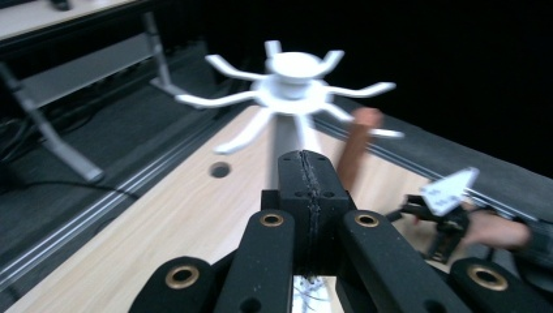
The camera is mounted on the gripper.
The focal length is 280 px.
**Question:** Depth check: is the spot at pixel (171,176) in front of the spot at pixel (41,16) from the camera's point of view?
a) No
b) Yes
**Answer:** b

**Question:** Checking: how far is the spot at pixel (436,238) from my camera right now?
a) 133.7 cm
b) 228.1 cm
c) 46.0 cm
d) 78.4 cm
**Answer:** c

**Question:** I want to know how far the spot at pixel (171,176) is from the spot at pixel (416,163).
a) 292.6 cm
b) 134.8 cm
**Answer:** b

**Question:** how far away is the spot at pixel (101,77) from the camera in this shot
a) 78.8 cm
b) 163.4 cm
**Answer:** b

**Question:** What's the camera depth reading for the spot at pixel (115,60)?
a) 166.5 cm
b) 42.2 cm
c) 83.8 cm
d) 330.9 cm
**Answer:** a

